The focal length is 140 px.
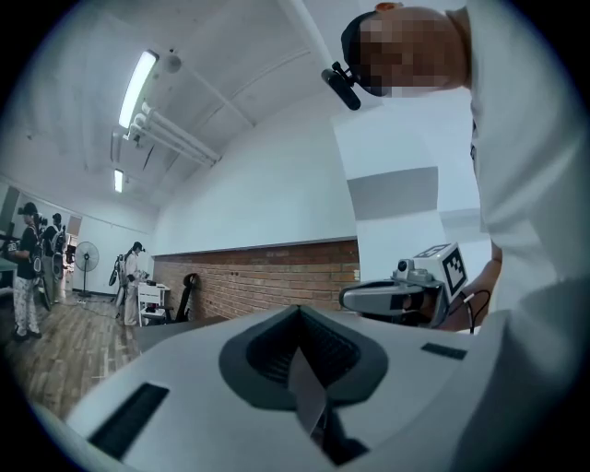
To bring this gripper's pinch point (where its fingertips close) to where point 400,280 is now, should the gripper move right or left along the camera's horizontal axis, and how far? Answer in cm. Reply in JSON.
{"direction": "right", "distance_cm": 16.0}

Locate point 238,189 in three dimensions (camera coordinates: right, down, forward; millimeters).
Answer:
(-586, -464, 1300)

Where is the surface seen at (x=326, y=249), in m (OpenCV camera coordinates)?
(0.199, 0.091, 0.907)

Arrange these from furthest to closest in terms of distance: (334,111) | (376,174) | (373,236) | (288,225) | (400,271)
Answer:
(334,111) > (288,225) > (373,236) > (376,174) > (400,271)

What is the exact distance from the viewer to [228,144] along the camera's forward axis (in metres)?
1.80

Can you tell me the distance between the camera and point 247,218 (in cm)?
112.9

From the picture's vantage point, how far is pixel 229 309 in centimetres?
121.0

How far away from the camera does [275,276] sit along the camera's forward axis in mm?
1050

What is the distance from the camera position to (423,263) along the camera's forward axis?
0.553ft

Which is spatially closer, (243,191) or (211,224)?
(243,191)

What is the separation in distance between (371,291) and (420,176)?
0.61 m

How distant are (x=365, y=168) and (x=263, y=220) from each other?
766 millimetres

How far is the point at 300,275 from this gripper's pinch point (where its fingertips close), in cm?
87.3

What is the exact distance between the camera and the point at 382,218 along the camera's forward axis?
613 millimetres

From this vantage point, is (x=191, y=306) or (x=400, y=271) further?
(x=191, y=306)

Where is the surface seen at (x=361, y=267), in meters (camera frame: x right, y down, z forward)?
(0.307, 0.152, 0.613)

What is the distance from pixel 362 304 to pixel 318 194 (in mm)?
795

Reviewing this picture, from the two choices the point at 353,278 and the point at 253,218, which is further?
the point at 253,218

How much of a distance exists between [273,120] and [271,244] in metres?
1.52

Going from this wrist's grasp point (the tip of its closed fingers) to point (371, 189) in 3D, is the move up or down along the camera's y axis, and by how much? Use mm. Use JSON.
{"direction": "up", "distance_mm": 259}

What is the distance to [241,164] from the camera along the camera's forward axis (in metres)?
1.41

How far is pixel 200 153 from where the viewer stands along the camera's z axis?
5.252 ft

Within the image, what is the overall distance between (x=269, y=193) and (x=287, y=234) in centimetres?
40.3

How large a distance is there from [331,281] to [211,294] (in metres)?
1.36

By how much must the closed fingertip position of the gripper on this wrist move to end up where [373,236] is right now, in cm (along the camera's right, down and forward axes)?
(36.2, -4.9, 50.8)

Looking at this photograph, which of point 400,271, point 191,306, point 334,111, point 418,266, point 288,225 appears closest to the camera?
point 418,266

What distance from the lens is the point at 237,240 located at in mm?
1127
